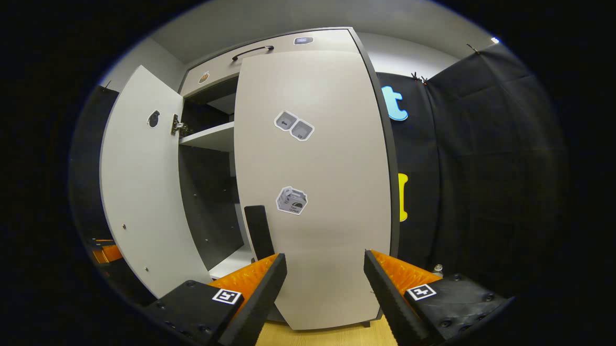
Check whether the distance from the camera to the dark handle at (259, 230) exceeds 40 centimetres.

no

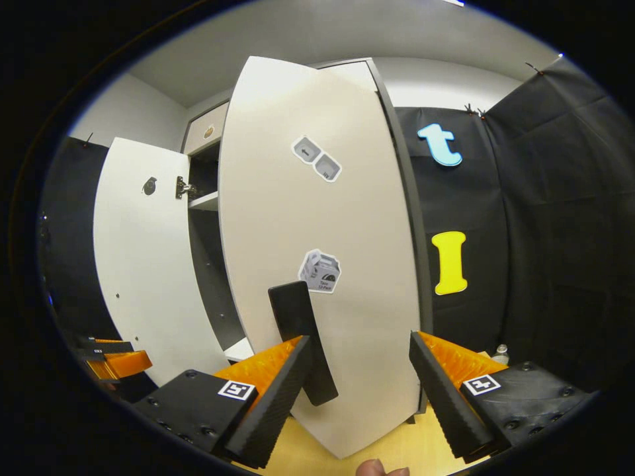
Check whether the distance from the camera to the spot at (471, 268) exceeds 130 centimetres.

no

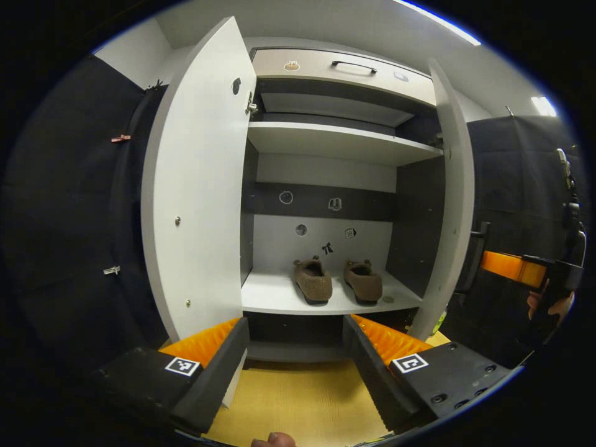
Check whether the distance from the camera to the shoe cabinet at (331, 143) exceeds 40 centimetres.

yes

